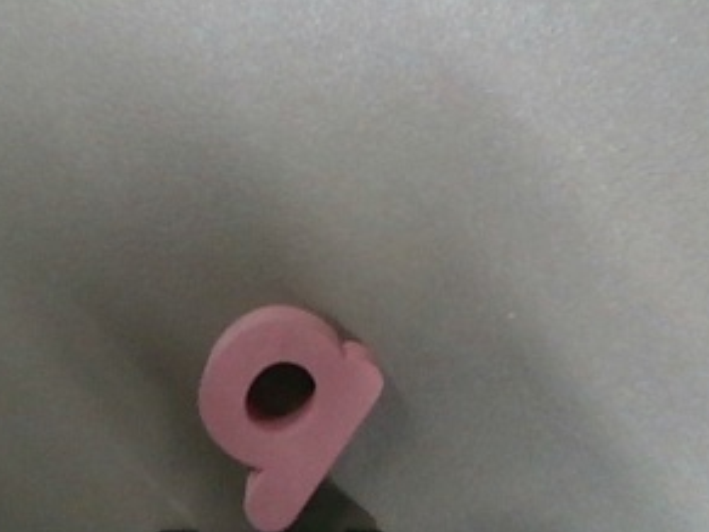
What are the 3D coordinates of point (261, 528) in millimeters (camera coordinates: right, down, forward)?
(-15, 41, 148)

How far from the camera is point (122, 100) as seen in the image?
5.53 inches

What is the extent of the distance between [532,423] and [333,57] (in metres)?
0.067

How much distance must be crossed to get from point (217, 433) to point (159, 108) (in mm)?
50

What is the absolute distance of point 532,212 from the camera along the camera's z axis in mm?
148

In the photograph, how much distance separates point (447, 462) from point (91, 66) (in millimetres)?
85

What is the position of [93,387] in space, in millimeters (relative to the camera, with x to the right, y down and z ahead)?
(-42, 19, 150)

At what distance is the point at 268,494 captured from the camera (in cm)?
14.7

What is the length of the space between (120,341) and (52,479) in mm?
26

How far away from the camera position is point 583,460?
158 mm

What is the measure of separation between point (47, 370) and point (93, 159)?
0.114 feet

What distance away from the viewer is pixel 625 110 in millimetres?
145

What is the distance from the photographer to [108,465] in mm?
153

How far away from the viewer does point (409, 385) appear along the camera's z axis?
0.502 feet

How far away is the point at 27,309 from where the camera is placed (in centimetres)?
14.6

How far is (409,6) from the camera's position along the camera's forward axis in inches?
5.52

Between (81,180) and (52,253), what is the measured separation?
12 millimetres

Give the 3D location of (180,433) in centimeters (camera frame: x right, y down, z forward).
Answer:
(-2.8, 2.7, 15.2)
